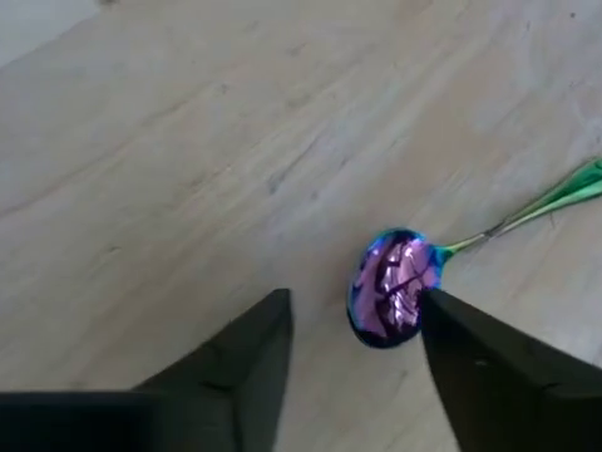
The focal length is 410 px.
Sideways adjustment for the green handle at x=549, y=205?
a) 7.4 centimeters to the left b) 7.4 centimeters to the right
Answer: b
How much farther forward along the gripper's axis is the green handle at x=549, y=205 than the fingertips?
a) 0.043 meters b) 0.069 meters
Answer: a
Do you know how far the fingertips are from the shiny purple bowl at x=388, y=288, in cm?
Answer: 1.3 centimeters.
